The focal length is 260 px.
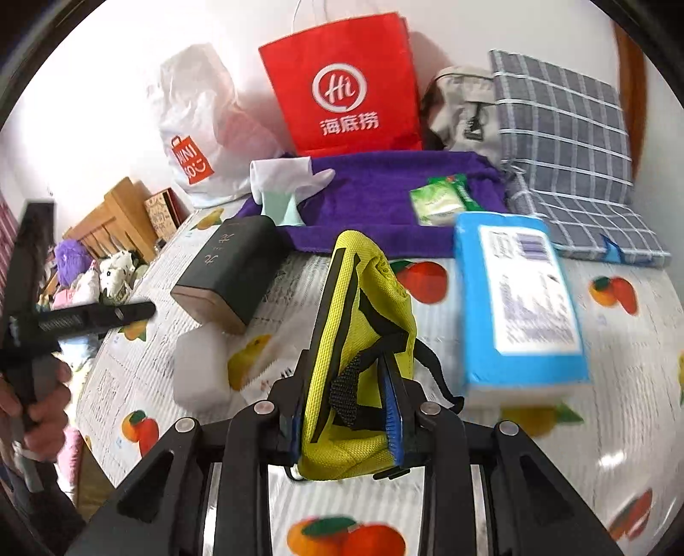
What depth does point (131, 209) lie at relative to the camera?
0.689m

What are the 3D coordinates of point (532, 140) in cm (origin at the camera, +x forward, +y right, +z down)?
(24.5, 24.9, -20.1)

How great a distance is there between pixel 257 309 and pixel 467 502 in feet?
0.880

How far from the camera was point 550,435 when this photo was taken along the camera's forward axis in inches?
5.09

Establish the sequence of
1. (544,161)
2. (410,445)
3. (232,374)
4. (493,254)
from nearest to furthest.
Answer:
(410,445)
(493,254)
(232,374)
(544,161)

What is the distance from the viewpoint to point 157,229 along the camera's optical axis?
785 millimetres

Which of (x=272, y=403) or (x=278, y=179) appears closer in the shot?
(x=272, y=403)

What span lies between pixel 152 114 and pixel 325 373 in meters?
0.539

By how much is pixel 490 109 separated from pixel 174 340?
544 millimetres

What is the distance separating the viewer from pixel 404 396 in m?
0.080

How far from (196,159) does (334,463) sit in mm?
494

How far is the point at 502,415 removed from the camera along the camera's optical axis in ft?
0.503

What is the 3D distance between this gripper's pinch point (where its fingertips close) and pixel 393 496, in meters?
0.108

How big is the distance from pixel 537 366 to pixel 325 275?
0.724 ft

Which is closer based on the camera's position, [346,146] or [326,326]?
[326,326]

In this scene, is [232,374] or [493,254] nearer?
[493,254]

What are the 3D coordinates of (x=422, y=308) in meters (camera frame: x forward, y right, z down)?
(0.232, 0.068, 0.016)

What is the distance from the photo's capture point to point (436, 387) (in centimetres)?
18.3

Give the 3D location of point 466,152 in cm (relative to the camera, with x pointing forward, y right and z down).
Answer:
(34.1, 18.7, -21.6)

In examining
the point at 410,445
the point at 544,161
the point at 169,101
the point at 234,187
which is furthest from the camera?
the point at 234,187

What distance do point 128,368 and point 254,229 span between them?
267mm

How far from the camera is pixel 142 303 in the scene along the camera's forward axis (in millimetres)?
167

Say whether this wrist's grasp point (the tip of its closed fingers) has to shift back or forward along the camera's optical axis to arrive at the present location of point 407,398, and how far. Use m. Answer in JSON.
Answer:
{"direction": "back", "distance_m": 0.049}

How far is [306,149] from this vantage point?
42.8 cm

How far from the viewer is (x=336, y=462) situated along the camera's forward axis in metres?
0.075

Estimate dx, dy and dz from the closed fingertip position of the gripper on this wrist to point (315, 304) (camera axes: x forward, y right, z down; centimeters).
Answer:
(13.3, -3.2, -2.3)

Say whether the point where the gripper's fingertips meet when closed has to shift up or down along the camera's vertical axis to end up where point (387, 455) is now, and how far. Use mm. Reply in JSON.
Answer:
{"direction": "down", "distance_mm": 27}
